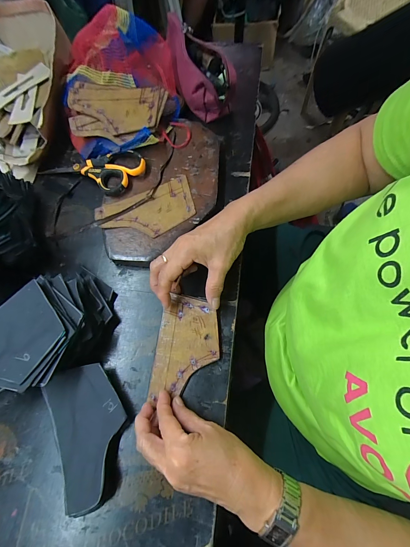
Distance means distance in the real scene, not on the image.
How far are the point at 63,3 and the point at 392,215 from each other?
2142 mm

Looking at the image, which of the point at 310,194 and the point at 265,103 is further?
the point at 265,103

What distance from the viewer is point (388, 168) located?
0.299m

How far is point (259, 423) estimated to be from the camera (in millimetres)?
401

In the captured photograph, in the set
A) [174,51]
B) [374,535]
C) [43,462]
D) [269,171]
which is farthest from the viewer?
[269,171]

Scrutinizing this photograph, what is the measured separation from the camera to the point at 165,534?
25.0 cm

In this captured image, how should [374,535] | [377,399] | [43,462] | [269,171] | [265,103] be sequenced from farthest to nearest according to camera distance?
1. [265,103]
2. [269,171]
3. [43,462]
4. [374,535]
5. [377,399]

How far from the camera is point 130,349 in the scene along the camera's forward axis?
338mm

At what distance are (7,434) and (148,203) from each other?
1.183ft

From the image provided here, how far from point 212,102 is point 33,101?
1.046ft

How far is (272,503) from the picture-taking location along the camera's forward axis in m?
0.219

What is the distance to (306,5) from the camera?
139.2 centimetres

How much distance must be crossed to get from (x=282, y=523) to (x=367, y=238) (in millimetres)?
256

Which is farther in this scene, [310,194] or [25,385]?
[310,194]

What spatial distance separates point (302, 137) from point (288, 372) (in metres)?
1.411

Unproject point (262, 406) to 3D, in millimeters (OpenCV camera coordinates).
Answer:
(93, 219, 415)

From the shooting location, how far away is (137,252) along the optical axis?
37.5 cm

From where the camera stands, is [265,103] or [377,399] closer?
[377,399]

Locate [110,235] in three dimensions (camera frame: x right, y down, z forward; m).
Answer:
(-0.142, -0.054, 0.390)

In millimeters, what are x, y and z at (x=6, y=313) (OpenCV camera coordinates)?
(-219, 46, 277)

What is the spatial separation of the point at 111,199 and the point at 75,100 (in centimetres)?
17.0

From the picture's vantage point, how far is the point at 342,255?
25.6 cm

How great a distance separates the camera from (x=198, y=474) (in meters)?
0.219
